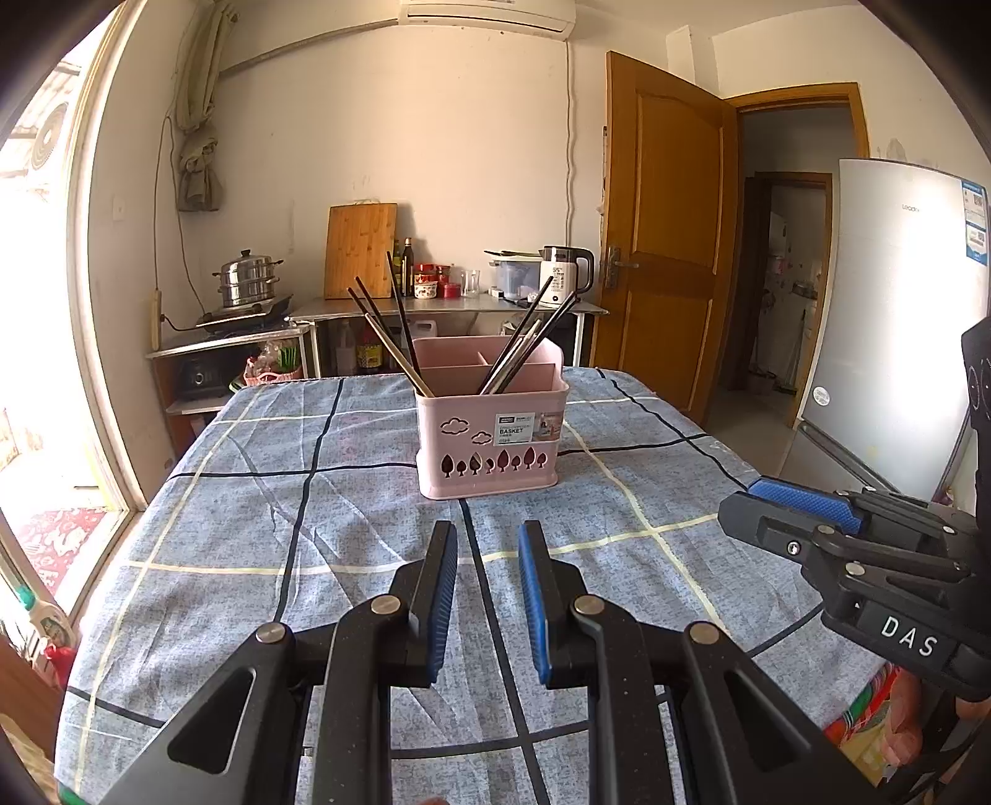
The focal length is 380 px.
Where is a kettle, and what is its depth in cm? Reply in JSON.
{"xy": [558, 264], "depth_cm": 129.1}
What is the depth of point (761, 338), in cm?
277.7
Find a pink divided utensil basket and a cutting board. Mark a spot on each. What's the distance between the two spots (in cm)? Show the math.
Pink divided utensil basket: at (493, 443), depth ≈ 36.8 cm
Cutting board: at (359, 230), depth ≈ 142.3 cm
Gap across the image ≈ 106.5 cm
Depth gap = 142.3 − 36.8 = 105.5 cm
Straight-line distance = √(gap across the image² + depth gap²) = √(106.5² + 105.5²) = 149.9 cm
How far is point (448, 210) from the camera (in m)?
1.508
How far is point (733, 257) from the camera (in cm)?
149.1
